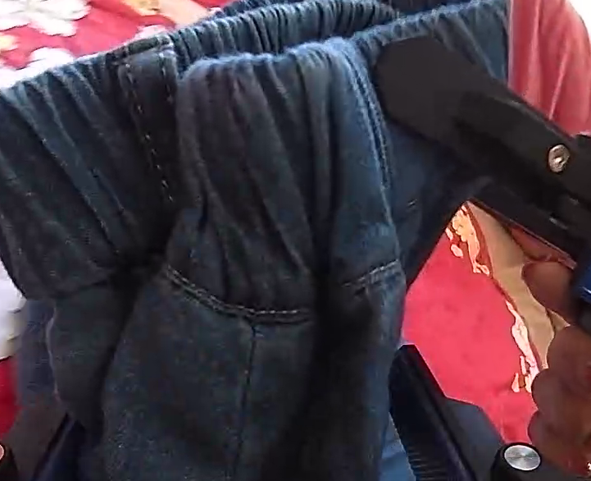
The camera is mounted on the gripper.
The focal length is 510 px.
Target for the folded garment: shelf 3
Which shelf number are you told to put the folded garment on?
The folded garment should go on shelf 3.

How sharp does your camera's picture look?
Slightly soft and grainy

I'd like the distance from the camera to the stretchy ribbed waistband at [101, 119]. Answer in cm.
8.1 cm.

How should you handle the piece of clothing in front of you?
Grip the fabric firmly but gently, and avoid yanking on the elastic.

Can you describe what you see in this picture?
A dark blue denim-like garment with an elastic waistband is held up by a black gripper above red patterned fabric, with part of a person's hand at the right.

